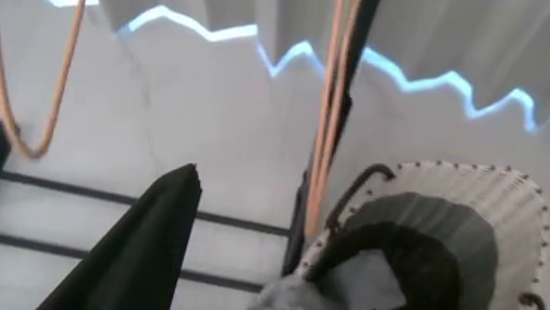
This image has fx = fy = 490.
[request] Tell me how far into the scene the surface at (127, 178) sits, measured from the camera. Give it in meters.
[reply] 1.204 m.
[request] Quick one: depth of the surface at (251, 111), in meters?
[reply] 1.291 m.
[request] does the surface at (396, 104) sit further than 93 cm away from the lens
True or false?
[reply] True.
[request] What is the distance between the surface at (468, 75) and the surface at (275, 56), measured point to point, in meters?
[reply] 0.532 m.
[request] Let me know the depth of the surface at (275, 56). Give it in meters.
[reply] 1.310 m.
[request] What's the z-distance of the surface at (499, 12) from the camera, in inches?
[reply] 42.1 in.
